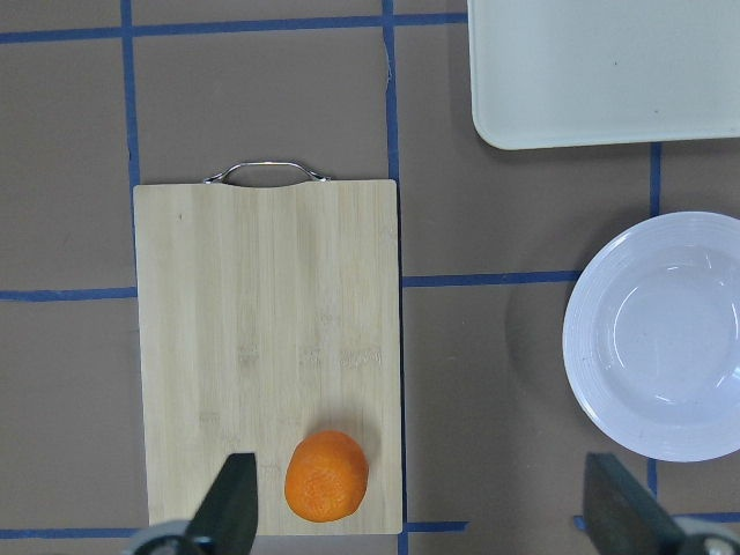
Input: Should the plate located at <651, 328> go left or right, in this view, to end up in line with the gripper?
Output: Left.
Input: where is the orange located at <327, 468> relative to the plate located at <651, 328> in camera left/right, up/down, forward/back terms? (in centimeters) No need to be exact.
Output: Left: 30 centimeters / down: 11 centimeters / back: 5 centimeters.
